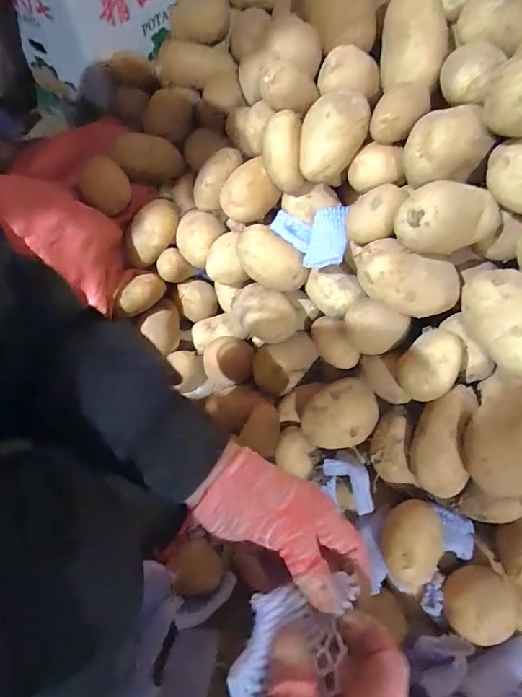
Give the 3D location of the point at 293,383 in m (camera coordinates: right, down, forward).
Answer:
(0.047, 0.051, 0.648)

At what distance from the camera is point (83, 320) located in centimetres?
32.7

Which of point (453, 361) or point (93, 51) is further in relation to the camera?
point (93, 51)

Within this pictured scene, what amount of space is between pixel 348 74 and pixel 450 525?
58.9 cm

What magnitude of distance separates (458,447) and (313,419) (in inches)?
6.76

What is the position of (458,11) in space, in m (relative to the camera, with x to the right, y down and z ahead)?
(0.257, -0.439, 0.575)

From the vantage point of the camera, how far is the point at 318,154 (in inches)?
21.87

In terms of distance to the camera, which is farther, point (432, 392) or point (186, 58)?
point (186, 58)

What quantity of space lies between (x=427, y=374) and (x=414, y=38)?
412 mm

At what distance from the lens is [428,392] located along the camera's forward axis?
50.9cm

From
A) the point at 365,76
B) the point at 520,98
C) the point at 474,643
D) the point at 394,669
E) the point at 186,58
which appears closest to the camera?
the point at 394,669

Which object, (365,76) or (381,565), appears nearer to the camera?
(381,565)

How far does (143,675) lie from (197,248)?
1.764 ft

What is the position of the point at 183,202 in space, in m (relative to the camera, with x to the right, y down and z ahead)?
(-0.125, -0.235, 0.711)

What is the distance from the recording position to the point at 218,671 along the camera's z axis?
0.54 metres

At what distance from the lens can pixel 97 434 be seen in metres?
0.30

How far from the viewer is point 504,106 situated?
439 millimetres

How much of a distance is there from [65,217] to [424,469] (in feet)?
1.82

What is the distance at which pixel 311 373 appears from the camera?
0.68 m

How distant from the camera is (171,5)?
30.81 inches

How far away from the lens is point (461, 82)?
19.79 inches

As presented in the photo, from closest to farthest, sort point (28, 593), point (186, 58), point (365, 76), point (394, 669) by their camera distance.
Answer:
point (28, 593) → point (394, 669) → point (365, 76) → point (186, 58)

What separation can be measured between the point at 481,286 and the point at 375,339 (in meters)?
0.13
